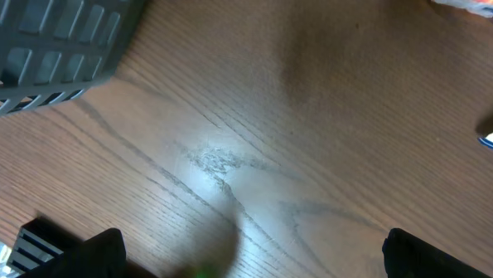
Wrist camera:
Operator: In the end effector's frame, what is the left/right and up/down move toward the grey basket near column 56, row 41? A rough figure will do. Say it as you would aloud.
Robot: One hundred fifteen millimetres to the left / sixty-one millimetres up
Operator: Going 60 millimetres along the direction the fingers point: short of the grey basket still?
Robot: Yes
